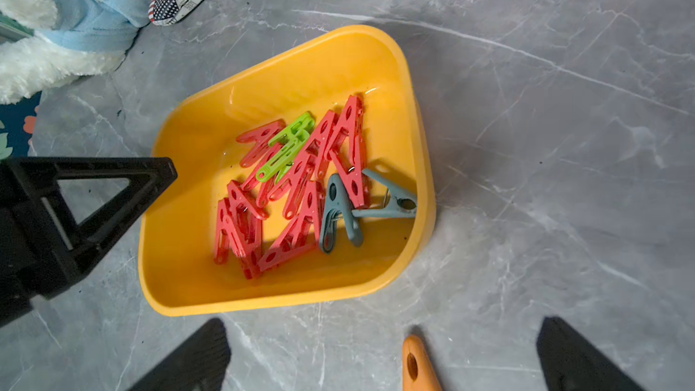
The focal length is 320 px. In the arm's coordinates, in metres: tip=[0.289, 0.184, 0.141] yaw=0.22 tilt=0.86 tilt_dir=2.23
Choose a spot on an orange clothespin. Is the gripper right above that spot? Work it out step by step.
Orange clothespin: pixel (424, 389)
Where the gripper would land: (464, 294)
Error right in the picture ≈ -0.025 m
Error up in the picture ≈ -0.051 m
Picture right, in the arm's axes = (cos(yaw), sin(yaw)) = (cos(0.22), sin(0.22)) = (0.976, 0.218)
Picture up, in the arm's axes = (-sin(yaw), cos(yaw)) = (-0.218, 0.976)
Move = error right × picture right + error up × picture up = -0.025 × (0.976, 0.218) + (-0.051) × (-0.218, 0.976) = (-0.013, -0.055) m
Target = tip + move = (0.289, 0.184) + (-0.013, -0.055) = (0.276, 0.129) m
Distance to move = √((-0.013)² + (-0.055)²) = 0.057 m
Lined up (within 0.02 m)? 0.057 ≥ 0.02, so no
